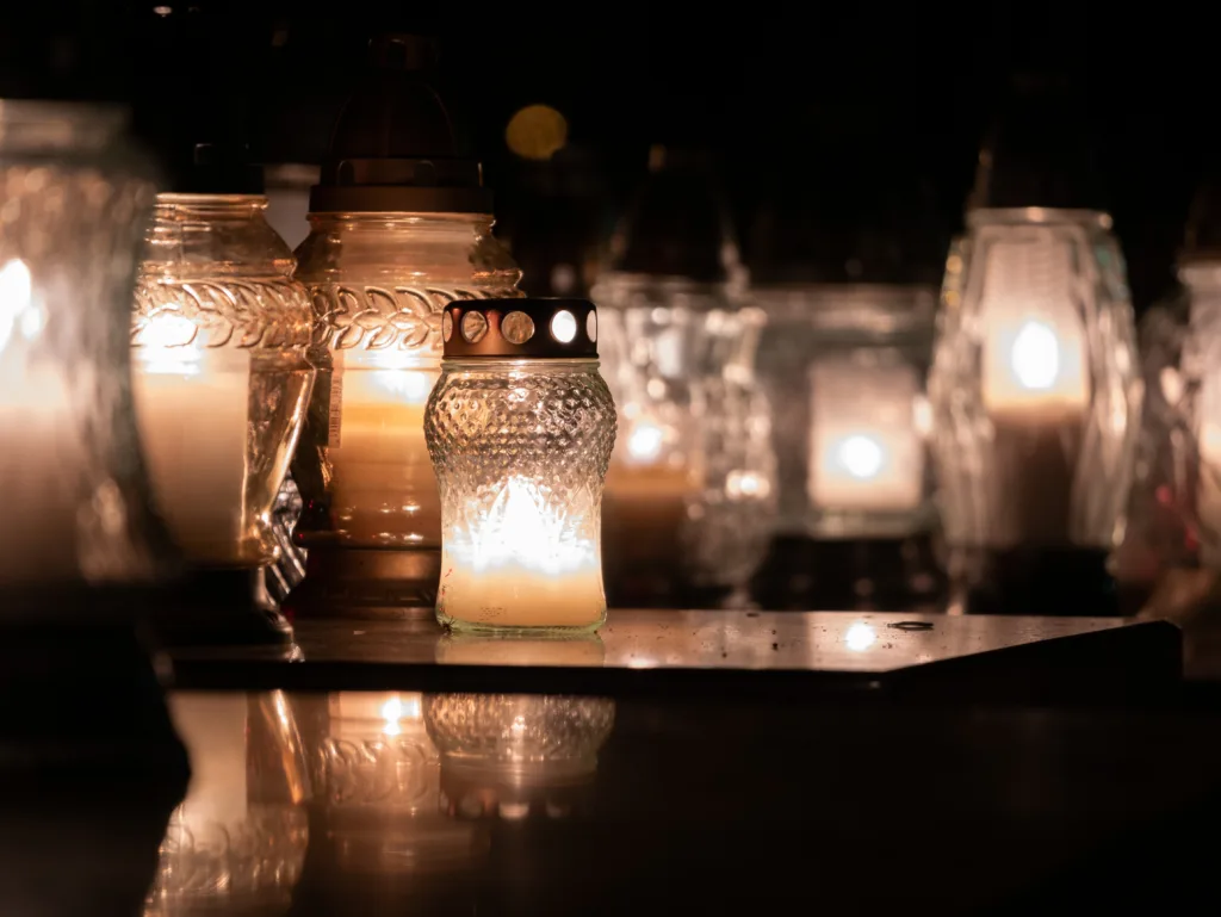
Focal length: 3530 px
The range from the camera to the glass votive candle lantern @ 1035,409 is 1.93 meters.
The straight-line distance between the glass votive candle lantern @ 1035,409 and the tall glass lantern @ 384,334 is 0.58 meters.
The depth of the tall glass lantern @ 384,334 is 1.45 meters.
Looking through the camera, the point at 365,255 is about 1.45 meters away.
The camera sees the metal candle lid @ 520,328 at a depth of 1.37 meters.
